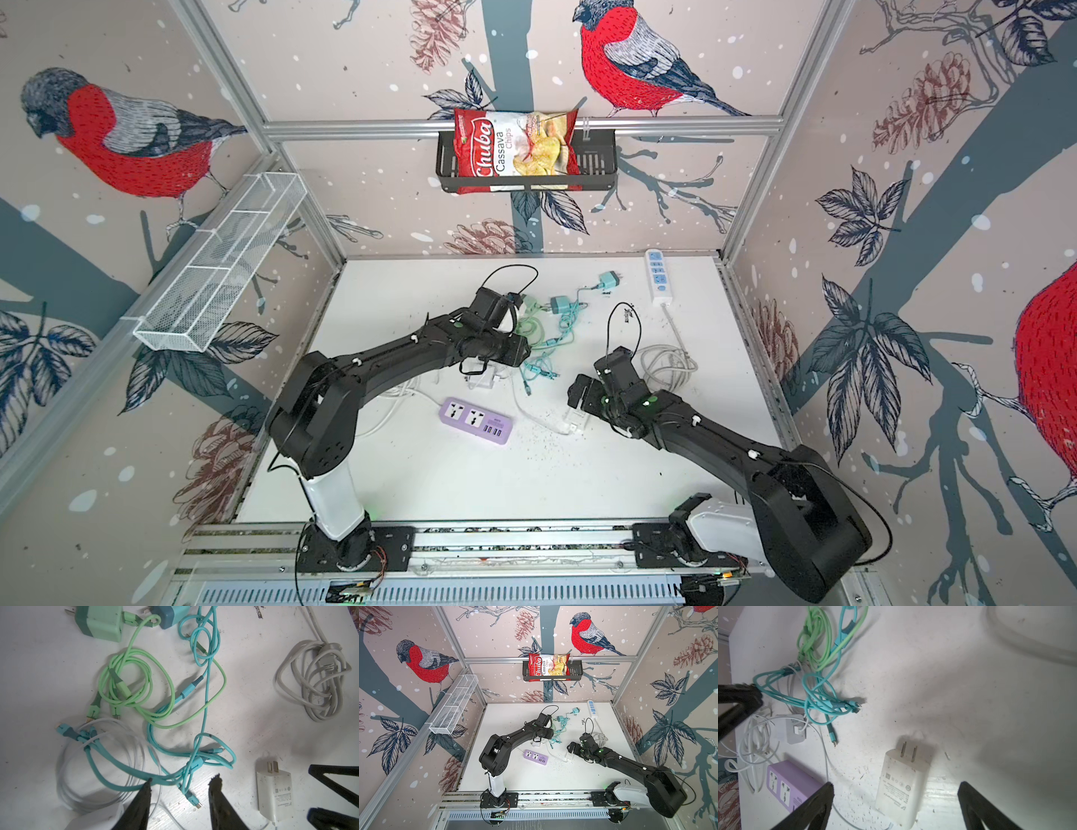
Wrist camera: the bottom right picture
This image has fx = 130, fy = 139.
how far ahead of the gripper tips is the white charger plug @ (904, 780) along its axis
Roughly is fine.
0.02 meters more.
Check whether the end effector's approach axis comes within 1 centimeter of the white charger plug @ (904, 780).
No
